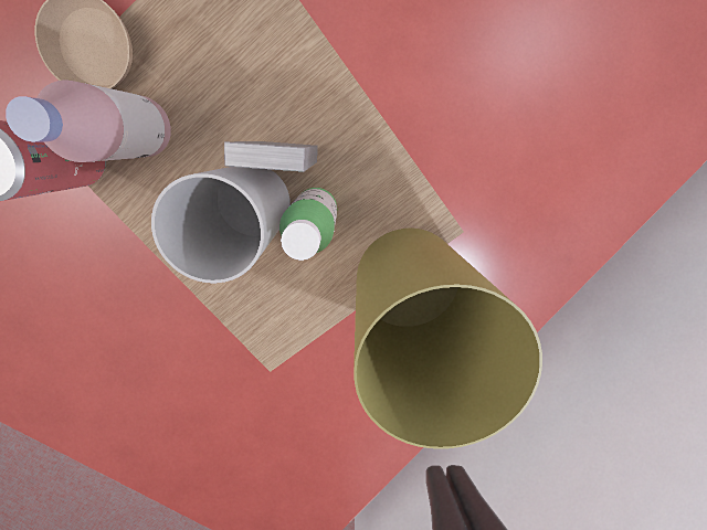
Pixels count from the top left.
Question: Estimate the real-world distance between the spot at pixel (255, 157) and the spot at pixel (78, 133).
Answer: About 13.8 cm.

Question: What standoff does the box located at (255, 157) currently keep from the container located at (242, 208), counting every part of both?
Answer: About 0.6 cm.

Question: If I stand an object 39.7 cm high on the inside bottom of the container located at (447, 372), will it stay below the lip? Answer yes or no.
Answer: No.

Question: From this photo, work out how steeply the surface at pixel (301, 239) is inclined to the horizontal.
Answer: About 0°.

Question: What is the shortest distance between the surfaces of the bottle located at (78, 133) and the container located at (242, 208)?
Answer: About 6.6 cm.

